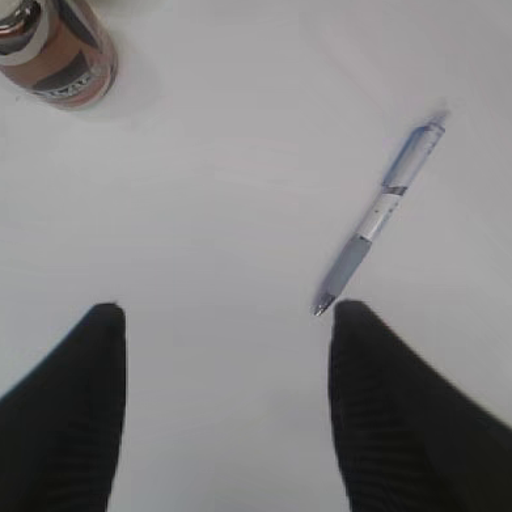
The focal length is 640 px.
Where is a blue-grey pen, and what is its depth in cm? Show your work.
Position in the image: (426, 135)
Edges: (314, 314), (441, 112)
Apparent span = √((441 - 314)² + (314 - 112)²) = 239 px
Physical span ≈ 14.9 cm
Distance from the camera = focal length · physical span / apparent span = 640 · 14.9 / 239 = 39.9 cm
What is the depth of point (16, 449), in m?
0.073
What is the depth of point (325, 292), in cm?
39.4
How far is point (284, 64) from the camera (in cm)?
40.8
